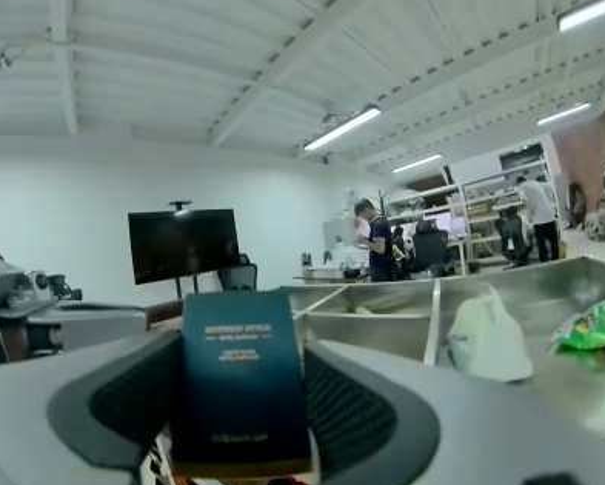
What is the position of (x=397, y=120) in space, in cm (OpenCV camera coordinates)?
(174.7, -205.2, 380.9)

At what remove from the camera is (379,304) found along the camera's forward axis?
0.572m

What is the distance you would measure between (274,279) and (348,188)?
8.825ft

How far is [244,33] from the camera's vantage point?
58.74 inches

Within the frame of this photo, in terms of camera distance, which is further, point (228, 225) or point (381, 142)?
point (381, 142)

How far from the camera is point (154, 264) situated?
81.71 inches

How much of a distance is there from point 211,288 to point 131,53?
9.210ft

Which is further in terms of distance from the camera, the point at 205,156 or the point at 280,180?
the point at 280,180

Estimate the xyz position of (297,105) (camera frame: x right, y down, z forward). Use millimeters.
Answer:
(8, -1794, 2817)

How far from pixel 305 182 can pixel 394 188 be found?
284.5cm

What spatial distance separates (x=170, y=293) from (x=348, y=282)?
2.049 meters

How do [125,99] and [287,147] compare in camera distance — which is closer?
[125,99]

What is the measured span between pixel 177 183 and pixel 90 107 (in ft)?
4.688

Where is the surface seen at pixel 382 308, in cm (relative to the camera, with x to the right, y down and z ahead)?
(19.5, 15.8, 56.8)

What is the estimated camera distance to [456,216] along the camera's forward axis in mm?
4853

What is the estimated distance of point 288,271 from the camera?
366.2 cm

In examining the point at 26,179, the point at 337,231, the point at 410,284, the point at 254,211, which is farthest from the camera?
the point at 337,231

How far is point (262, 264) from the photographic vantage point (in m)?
3.363

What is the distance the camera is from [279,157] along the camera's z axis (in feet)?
12.665

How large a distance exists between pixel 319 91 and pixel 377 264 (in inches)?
84.18

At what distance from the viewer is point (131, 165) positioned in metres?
2.241

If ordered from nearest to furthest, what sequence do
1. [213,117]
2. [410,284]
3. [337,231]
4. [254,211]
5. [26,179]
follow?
[410,284] < [26,179] < [213,117] < [254,211] < [337,231]

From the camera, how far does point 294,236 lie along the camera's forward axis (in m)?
3.835
